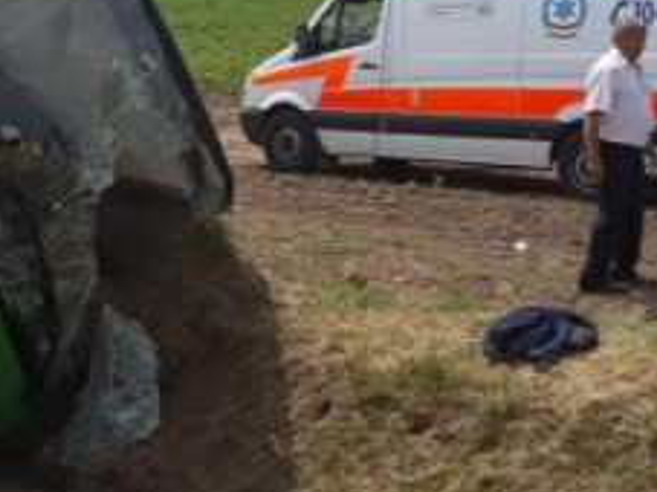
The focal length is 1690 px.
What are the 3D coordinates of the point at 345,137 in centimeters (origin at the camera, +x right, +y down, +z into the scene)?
(15, -99, 1556)

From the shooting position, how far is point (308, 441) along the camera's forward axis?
23.7ft

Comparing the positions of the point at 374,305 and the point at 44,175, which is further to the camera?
the point at 374,305

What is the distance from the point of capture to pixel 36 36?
684 cm

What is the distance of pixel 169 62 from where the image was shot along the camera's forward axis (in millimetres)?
7403

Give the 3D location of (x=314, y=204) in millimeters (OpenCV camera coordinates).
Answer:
(-122, -343, 13924)

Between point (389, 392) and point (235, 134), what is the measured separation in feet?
41.1

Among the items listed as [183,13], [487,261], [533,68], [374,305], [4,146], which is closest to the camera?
[4,146]

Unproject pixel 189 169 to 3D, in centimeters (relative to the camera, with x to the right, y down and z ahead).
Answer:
(-65, -36, 788)

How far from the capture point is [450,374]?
7137 millimetres

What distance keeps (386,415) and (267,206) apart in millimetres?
6559

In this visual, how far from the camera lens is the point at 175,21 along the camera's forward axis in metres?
45.2

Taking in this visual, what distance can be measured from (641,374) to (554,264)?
388 cm

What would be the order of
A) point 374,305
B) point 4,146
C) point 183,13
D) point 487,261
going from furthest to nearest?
1. point 183,13
2. point 487,261
3. point 374,305
4. point 4,146

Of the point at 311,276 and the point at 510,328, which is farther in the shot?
the point at 311,276

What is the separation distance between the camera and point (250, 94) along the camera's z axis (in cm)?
1646

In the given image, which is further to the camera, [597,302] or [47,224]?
[597,302]

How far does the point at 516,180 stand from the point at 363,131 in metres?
1.44

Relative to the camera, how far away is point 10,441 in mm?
7632

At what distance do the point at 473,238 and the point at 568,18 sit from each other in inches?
107

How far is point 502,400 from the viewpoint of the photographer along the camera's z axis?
690 centimetres

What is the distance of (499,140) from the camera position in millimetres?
14405

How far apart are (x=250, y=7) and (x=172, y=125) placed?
1750 inches
